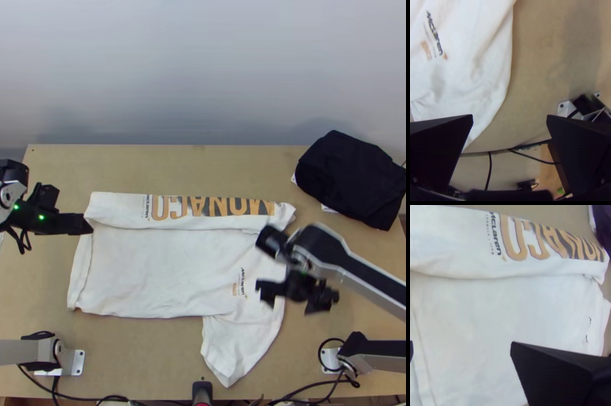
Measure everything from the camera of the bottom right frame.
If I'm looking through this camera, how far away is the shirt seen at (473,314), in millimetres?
That's 252 mm.
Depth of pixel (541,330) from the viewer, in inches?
It's 13.5 in away.
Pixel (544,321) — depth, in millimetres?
Roughly 349 mm.
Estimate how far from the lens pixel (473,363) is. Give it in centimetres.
Depth: 25.1 cm.
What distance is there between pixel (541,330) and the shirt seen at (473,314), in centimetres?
Roughly 15.2 cm in a straight line.
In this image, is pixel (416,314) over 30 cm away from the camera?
No
